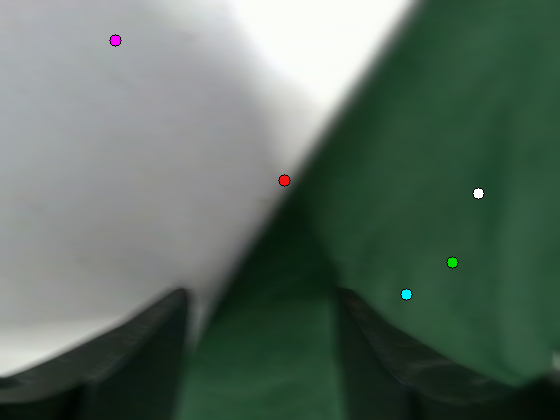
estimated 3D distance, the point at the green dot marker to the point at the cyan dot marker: 2 cm
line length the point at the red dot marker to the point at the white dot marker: 6 cm
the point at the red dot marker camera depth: 13 cm
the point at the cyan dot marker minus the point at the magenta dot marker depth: 7 cm
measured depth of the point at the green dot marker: 16 cm
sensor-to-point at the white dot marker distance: 14 cm
